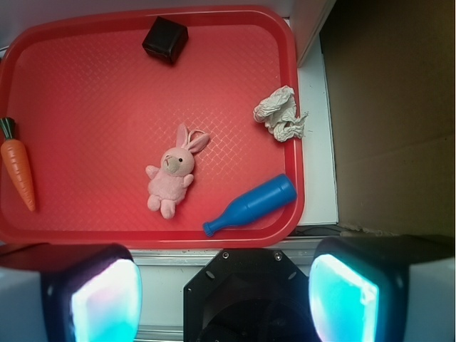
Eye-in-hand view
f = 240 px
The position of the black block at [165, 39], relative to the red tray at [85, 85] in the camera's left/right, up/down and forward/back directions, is 11cm to the right, 5cm up and 2cm back.
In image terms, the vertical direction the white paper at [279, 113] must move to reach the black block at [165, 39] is up.
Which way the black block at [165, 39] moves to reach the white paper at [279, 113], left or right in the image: right.
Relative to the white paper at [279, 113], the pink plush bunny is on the left in the image.
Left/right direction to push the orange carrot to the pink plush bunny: right.
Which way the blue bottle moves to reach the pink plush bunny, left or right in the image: left.
